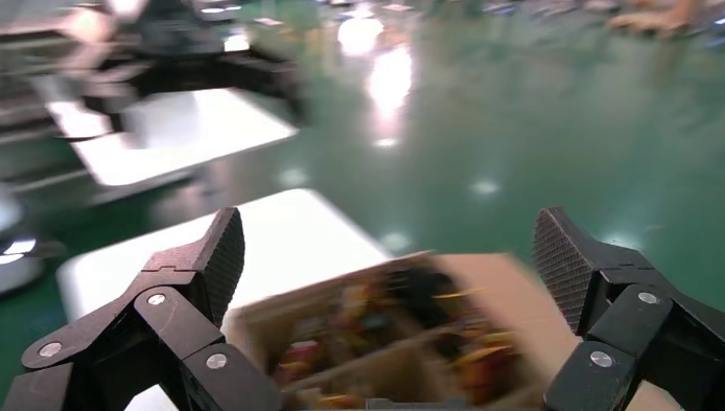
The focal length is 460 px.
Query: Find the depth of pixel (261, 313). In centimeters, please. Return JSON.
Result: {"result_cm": 48.6}
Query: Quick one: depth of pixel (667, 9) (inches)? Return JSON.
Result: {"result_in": 183.8}
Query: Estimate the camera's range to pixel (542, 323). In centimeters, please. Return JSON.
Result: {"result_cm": 51.4}
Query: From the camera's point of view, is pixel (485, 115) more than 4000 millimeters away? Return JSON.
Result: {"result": false}
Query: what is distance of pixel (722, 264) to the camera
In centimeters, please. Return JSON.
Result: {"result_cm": 178.3}
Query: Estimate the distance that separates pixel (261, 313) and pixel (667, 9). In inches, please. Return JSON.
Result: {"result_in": 225.1}
